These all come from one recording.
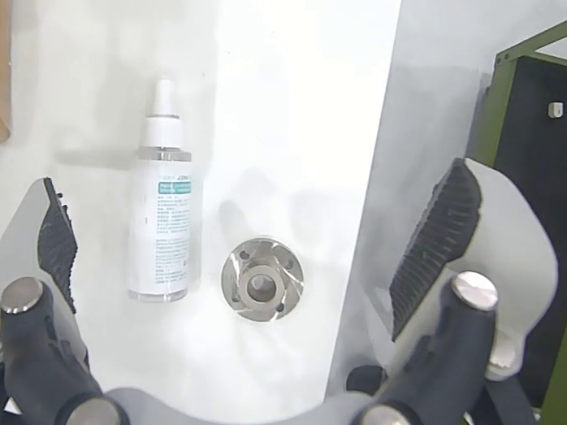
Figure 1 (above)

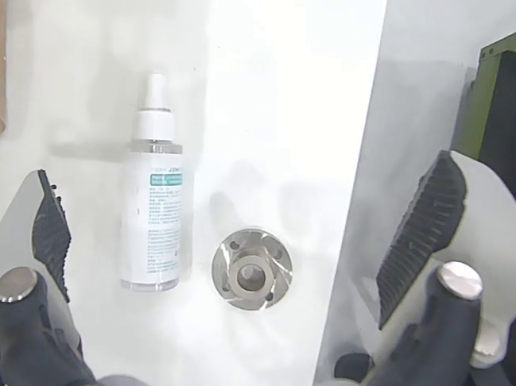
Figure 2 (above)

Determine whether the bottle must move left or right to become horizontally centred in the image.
right
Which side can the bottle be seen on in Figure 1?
left
